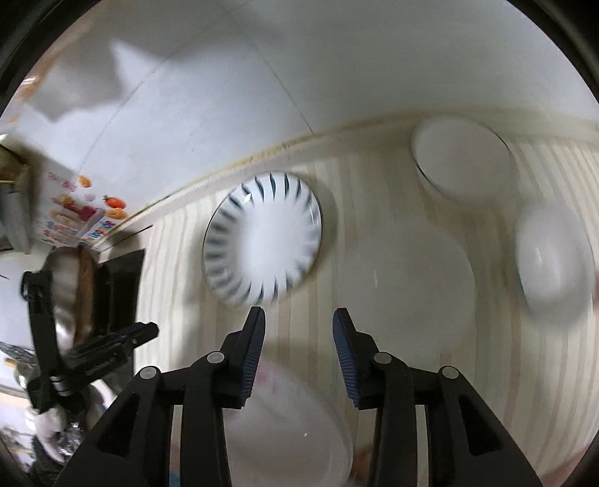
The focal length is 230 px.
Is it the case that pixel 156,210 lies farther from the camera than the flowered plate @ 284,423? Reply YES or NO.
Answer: YES
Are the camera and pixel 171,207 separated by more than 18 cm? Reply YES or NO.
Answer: YES
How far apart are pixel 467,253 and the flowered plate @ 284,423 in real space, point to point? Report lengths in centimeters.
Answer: 27.0
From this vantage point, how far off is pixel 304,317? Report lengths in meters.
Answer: 0.246
